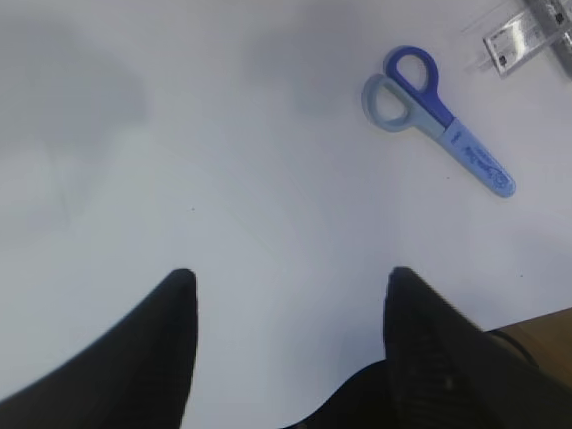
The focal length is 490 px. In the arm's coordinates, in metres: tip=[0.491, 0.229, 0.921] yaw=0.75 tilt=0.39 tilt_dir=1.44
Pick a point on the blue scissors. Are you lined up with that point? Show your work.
Blue scissors: at (438, 119)
Going straight down, the gripper lands at: (207, 204)
Error right in the picture ~ 0.131 m
Error up in the picture ~ 0.044 m
Picture right, in the arm's axes = (cos(yaw), sin(yaw)) = (cos(0.75), sin(0.75)) = (0.732, 0.682)
Picture up, in the arm's axes = (-sin(yaw), cos(yaw)) = (-0.682, 0.732)
Move = error right * picture right + error up * picture up = 0.131 * (0.732, 0.682) + 0.044 * (-0.682, 0.732) = (0.066, 0.122) m
Goal = tip + move = (0.491, 0.229) + (0.066, 0.122) = (0.557, 0.351) m
Distance to move = sqrt(0.066**2 + 0.122**2) = 0.139 m
Lined up (within 0.02 m)? 0.139 >= 0.02, so no
